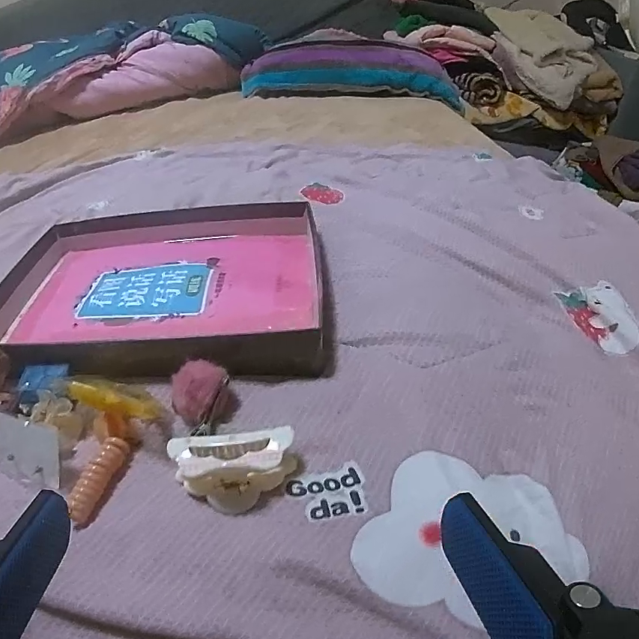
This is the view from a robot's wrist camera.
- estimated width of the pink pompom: 1.3 in
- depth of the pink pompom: 11.6 in
